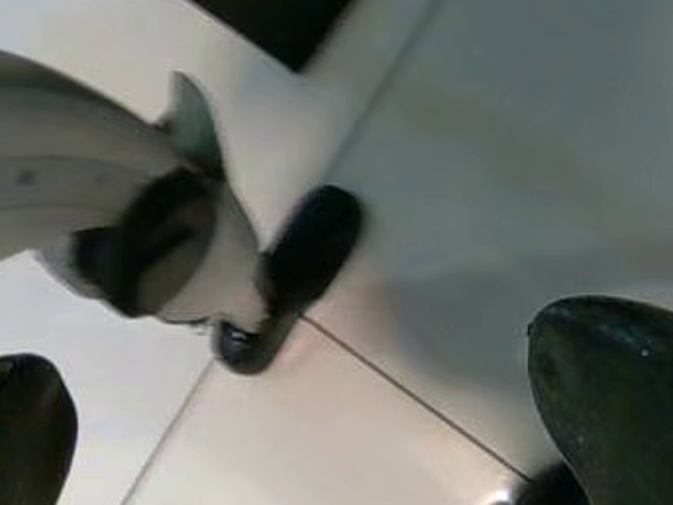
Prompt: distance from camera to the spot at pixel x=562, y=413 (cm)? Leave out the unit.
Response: 10.2

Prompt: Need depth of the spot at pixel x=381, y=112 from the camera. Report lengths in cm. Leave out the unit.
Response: 67.5

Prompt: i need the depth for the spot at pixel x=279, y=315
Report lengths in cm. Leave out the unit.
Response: 65.0

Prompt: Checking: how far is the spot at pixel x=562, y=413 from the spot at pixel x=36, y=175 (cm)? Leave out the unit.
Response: 21.1

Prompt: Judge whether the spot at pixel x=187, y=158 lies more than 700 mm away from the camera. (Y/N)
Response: N

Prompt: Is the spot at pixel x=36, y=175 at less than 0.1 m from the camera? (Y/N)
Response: N

